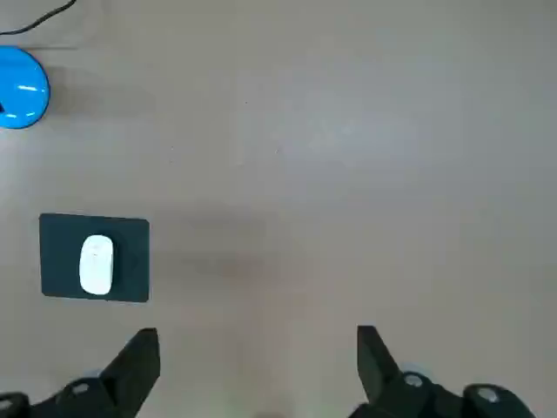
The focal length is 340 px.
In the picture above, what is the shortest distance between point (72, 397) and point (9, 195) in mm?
705

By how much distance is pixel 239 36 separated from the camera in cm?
58.0

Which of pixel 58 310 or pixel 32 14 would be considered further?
pixel 58 310

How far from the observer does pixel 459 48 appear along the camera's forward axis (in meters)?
0.58

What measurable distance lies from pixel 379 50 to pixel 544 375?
691 millimetres

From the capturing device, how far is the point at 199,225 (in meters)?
0.62

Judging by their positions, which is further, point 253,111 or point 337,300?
point 337,300

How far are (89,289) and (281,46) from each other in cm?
55.4

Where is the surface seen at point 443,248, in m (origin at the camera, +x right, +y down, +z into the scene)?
(0.303, 0.071, 0.621)

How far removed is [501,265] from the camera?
623 mm

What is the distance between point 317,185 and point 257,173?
0.11m

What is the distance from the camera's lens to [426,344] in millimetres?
648

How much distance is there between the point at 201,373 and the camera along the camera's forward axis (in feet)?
2.18

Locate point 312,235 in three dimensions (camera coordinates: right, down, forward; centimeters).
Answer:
(6.0, 4.6, 62.3)

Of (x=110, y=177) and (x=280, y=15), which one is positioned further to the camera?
(x=110, y=177)

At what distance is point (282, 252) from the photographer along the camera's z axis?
0.63m

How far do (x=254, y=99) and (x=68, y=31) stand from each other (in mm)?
346

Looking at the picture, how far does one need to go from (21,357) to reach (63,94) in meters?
0.52

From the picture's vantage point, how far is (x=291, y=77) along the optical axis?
0.59 metres

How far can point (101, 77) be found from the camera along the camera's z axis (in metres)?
0.59

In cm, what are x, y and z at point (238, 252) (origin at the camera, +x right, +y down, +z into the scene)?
(-7.8, 7.7, 62.9)
